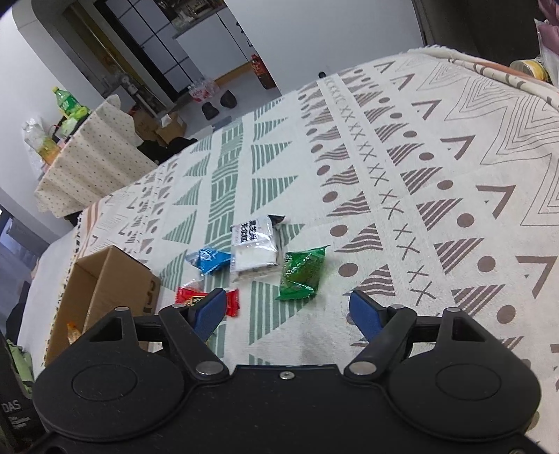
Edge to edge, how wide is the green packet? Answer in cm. 3.4
